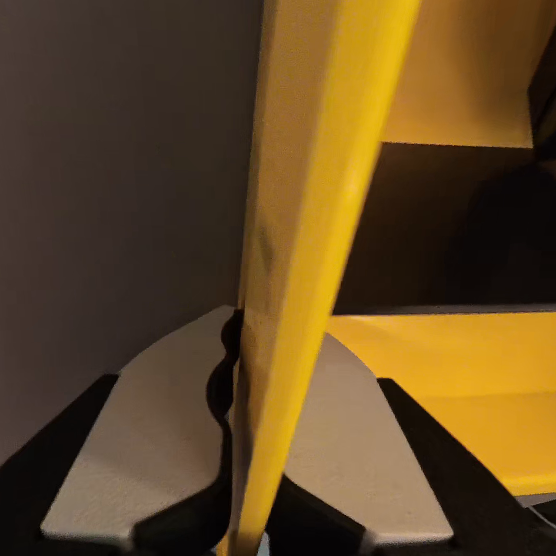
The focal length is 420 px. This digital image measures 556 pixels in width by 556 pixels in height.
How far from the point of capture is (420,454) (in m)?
0.075

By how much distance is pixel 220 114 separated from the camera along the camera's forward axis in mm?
127

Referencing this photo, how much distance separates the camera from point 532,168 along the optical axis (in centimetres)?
13.6

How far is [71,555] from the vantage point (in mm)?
53

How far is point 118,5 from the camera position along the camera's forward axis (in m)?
0.109

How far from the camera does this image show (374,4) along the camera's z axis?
3.7cm

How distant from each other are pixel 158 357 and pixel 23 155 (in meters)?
0.074

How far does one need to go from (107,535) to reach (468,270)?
85mm

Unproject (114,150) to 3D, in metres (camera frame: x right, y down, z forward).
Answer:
(-0.049, -0.036, 0.127)

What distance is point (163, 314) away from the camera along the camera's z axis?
16.4 cm

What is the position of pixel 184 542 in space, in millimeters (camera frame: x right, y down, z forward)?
(-16, 44, 63)

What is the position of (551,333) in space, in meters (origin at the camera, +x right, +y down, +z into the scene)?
(0.126, 0.028, 0.202)

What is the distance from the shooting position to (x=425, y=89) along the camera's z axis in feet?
0.440

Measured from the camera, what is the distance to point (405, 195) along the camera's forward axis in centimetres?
11.5
